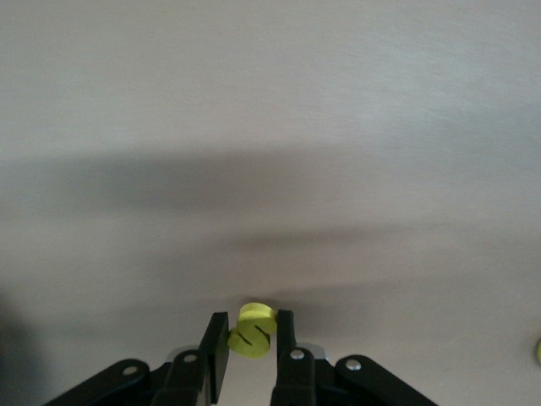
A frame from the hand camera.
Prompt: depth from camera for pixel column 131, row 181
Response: about 0.160 metres

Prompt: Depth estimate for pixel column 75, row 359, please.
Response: about 0.184 metres

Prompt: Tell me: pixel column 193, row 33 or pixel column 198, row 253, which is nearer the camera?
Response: pixel column 193, row 33

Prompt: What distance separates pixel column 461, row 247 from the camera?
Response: about 0.161 metres

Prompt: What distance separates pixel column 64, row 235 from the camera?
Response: about 0.168 metres

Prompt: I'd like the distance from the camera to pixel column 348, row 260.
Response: about 0.165 metres

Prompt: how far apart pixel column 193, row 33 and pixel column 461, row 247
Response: about 0.162 metres

